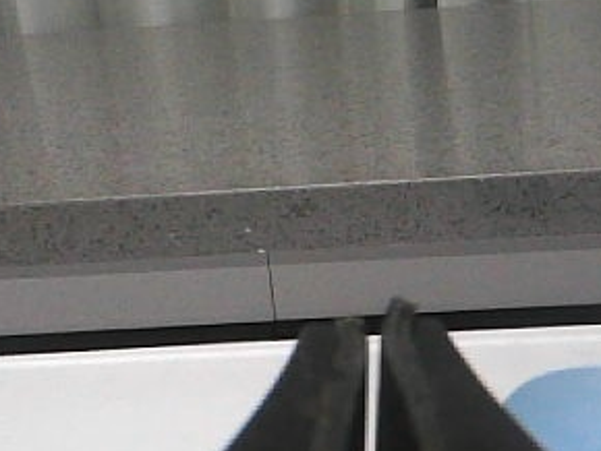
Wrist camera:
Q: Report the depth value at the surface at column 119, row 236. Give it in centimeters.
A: Depth: 59.8 centimeters.
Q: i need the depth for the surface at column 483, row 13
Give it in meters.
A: 1.086 meters.
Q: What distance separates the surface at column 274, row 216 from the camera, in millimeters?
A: Its depth is about 583 millimeters.
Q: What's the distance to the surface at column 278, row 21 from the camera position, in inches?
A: It's roughly 45.2 inches from the lens.
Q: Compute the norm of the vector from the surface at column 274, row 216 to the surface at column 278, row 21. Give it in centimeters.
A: 61.0 centimeters
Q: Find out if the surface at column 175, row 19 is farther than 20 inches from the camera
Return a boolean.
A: true
